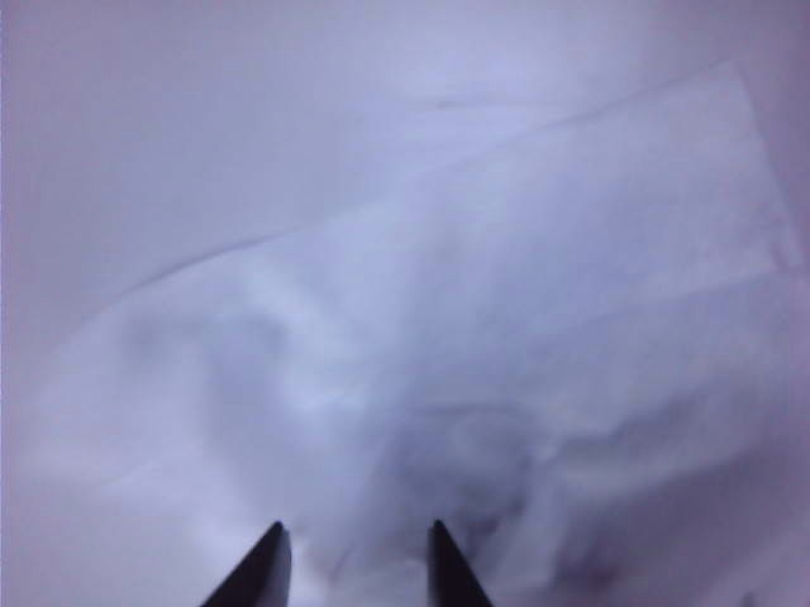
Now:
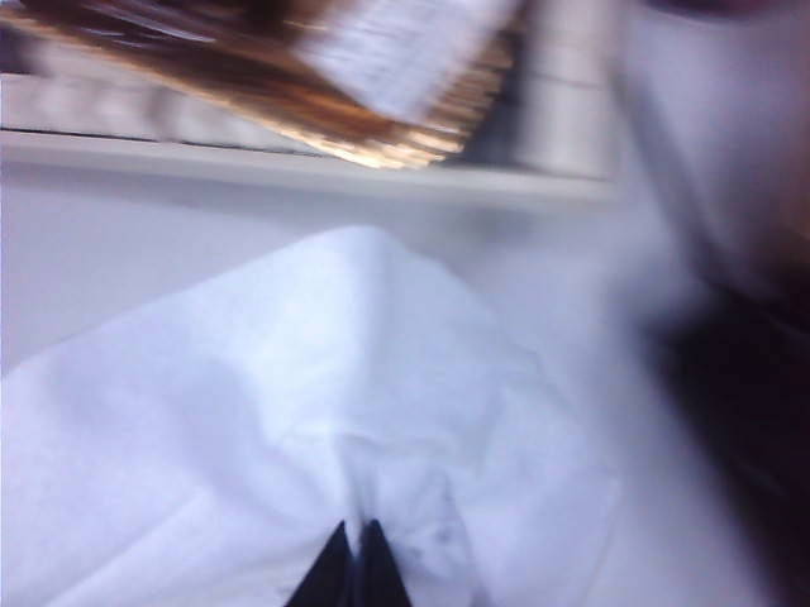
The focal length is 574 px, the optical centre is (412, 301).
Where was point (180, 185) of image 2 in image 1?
out of view
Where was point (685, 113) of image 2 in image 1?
out of view
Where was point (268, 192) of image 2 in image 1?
out of view
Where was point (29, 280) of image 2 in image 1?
out of view
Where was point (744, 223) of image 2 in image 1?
out of view
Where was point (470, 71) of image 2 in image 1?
out of view
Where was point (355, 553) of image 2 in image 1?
on the gripper
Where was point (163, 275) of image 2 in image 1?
out of view
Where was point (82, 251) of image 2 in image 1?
out of view
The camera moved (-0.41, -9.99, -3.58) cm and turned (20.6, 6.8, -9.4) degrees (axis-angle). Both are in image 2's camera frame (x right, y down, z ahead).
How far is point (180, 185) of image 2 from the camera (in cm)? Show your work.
In image 1: out of view, so can't triangulate
Depth ≈ 23.6 cm
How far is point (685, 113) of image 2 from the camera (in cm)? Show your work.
In image 1: out of view, so can't triangulate
Depth ≈ 20.7 cm
